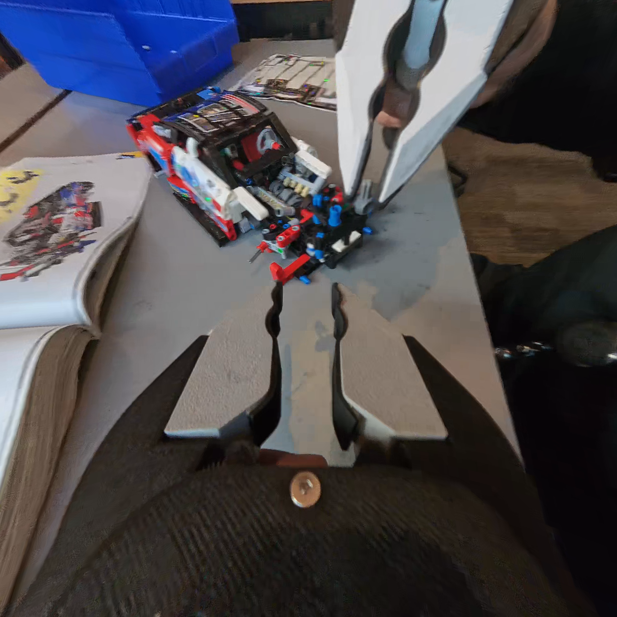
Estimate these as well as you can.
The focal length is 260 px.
| the grey table at <187, 300> vs the small grey lego connector at <364, 197> farther | grey table |
| pixel <57, 91> depth from viewpoint (cm) | 44.5 |
| Euclidean the open instruction book at <50, 233>–the grey table at <187, 300> (cm) | 16.0 |
| nearer to lens (the open instruction book at <50, 233> / the printed sheet at <293, 80>) | open instruction book |
| farther target (the blue bin at <117, 43>, pixel <141, 48>) | pixel <141, 48> |
| measured depth of pixel <326, 252> (cm) | 21.7 |
| direct distance the printed sheet at <293, 80>–the small grey lego connector at <364, 197> (cm) | 42.5 |
